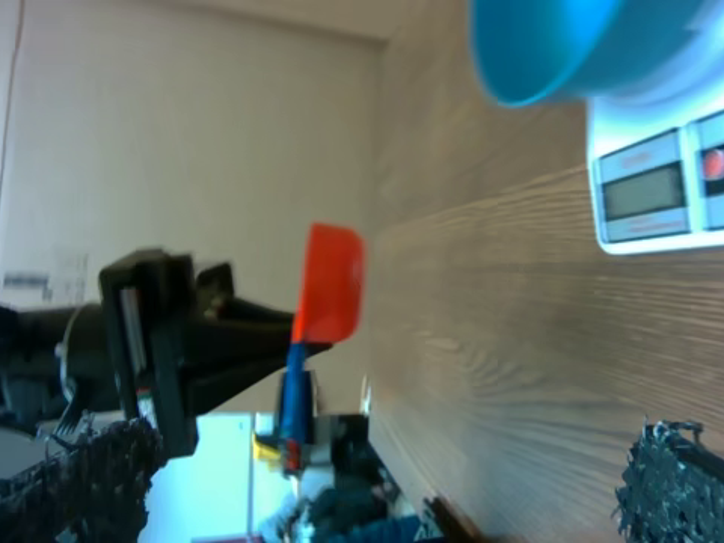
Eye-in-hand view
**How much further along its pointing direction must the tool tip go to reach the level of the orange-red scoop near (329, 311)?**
0.136 meters

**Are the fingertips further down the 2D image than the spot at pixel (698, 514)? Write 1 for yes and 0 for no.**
0

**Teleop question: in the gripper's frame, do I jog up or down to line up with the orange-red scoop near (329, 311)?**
down

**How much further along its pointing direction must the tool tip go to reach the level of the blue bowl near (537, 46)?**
0.267 meters

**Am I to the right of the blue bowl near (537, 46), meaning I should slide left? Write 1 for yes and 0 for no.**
0

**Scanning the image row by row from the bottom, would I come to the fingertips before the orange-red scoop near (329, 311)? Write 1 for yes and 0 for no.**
1

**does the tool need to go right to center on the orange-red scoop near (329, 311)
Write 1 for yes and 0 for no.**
0

